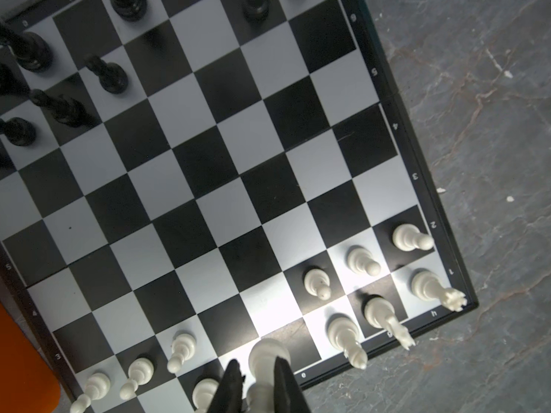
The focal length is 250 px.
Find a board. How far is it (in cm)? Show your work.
Location: (155, 225)
Endpoints: (1, 273), (397, 92)
Size in pixels = √((397 − 1)² + (273 − 92)²) = 435 px
Real size ≈ 27.7 cm
Distance from the camera = focal length × real size ÷ size in pixels = 250 × 27.7 ÷ 435 = 15.9 cm
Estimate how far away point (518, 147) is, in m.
0.170
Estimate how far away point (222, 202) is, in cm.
16.0
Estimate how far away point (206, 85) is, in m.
0.153
